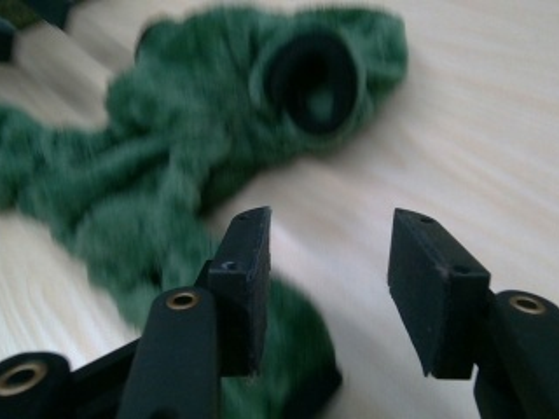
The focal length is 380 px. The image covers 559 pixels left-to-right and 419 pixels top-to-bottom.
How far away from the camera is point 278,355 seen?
0.394 ft

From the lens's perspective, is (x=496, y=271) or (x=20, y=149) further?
(x=20, y=149)

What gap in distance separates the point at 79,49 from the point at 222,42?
184 mm

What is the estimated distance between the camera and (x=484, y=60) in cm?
24.1

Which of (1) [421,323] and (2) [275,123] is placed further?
(2) [275,123]

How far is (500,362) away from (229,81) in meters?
0.17

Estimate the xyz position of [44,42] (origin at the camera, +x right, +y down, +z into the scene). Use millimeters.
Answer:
(-197, -141, 324)

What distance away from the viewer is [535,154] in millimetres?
195

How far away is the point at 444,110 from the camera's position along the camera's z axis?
221 millimetres

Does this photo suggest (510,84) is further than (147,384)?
Yes

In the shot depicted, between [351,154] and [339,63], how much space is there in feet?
0.19

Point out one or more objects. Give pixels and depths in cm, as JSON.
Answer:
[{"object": "garment", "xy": [186, 149], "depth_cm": 18.4}]

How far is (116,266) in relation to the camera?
0.562 ft

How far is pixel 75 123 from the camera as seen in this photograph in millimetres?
258

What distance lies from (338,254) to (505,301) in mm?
112

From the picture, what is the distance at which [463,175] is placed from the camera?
19.3 cm

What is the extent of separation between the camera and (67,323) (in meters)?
0.18

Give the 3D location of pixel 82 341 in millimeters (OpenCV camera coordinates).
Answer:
(-87, 58, 170)
